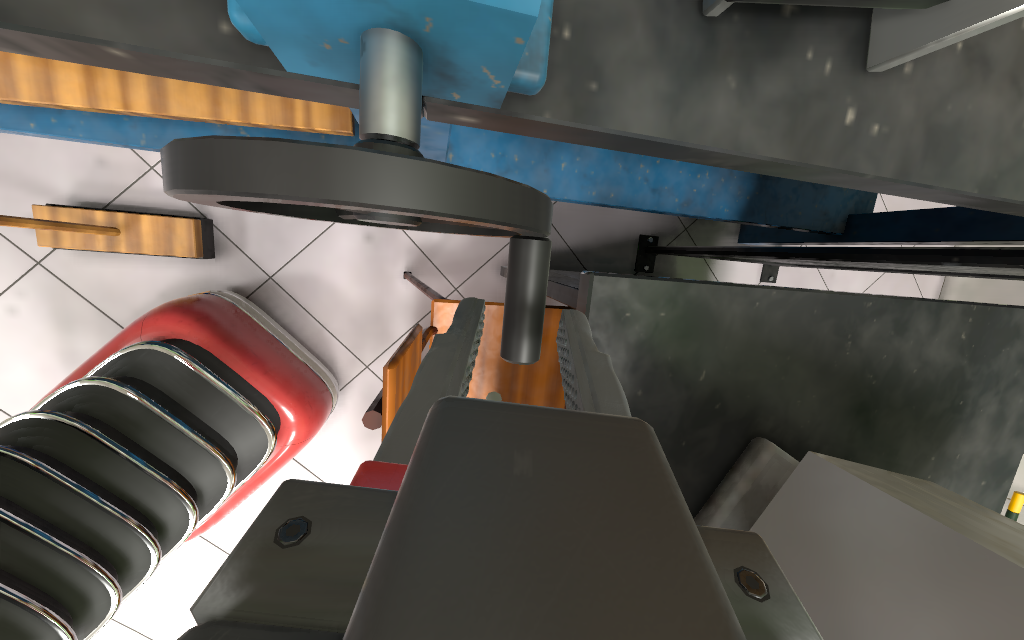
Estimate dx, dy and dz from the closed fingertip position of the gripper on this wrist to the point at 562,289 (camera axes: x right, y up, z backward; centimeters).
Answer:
(7.5, 4.8, -40.0)

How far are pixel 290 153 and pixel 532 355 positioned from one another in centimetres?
12.1

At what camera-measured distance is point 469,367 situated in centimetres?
12.0

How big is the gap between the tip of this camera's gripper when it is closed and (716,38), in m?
0.22

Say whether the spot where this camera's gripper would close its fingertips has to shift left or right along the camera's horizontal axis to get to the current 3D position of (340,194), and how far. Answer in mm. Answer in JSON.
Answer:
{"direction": "left", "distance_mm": 46}

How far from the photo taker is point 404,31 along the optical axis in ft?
0.44

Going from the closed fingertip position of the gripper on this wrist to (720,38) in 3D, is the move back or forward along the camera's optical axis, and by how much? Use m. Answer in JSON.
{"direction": "forward", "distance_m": 0.057}

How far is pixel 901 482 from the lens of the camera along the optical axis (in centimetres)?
28.6

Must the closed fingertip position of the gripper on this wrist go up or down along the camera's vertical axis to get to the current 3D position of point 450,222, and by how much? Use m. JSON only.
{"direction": "up", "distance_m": 0.043}

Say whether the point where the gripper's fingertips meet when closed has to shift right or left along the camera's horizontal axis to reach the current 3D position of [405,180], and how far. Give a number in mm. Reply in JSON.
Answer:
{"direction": "left", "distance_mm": 32}

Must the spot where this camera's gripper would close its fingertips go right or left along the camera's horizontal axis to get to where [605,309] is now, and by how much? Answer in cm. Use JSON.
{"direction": "right", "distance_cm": 8.9}

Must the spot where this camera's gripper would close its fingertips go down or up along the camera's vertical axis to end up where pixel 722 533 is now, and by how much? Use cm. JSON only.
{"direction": "down", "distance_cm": 3.5}

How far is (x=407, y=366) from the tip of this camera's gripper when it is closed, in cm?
20.3

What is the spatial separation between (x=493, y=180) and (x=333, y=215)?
12.8 centimetres

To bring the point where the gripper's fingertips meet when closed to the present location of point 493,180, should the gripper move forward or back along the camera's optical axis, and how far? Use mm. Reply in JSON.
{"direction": "back", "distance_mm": 65}

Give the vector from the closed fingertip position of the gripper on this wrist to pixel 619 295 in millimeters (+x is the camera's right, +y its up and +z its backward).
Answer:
(103, 24, -193)

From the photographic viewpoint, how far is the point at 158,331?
29.01 inches

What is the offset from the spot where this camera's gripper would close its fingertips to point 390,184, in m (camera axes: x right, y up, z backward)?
(-0.035, 0.034, 0.078)

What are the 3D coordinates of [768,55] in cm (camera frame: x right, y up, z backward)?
(16.6, 17.2, -23.4)

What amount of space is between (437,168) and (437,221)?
0.07 m
